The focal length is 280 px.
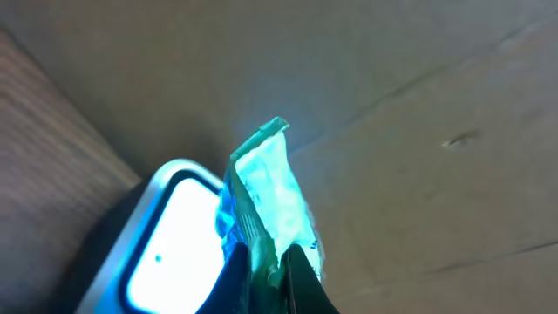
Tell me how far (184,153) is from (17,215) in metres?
0.11

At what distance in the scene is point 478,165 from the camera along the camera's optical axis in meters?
0.18

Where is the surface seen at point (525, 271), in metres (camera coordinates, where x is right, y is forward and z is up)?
(0.179, 0.202, -0.084)

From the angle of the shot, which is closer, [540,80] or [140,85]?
[540,80]

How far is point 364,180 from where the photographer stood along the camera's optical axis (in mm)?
205

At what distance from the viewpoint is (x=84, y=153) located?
0.21m

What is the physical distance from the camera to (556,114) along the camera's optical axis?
6.07 inches

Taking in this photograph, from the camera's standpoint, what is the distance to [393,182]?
0.20 metres

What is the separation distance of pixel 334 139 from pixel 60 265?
19.2 centimetres

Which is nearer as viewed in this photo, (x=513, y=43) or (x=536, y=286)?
(x=513, y=43)

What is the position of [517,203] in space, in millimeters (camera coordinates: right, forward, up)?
(157, 182, -31)

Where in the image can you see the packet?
[265,178]

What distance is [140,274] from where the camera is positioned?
13.8cm

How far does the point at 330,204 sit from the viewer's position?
22.1 cm

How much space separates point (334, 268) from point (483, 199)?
12.9cm

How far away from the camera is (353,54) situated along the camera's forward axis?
0.555 feet

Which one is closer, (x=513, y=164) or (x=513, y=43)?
(x=513, y=43)

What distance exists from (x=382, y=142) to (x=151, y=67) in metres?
0.17

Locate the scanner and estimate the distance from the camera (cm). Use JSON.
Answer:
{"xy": [166, 231], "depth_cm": 15.3}
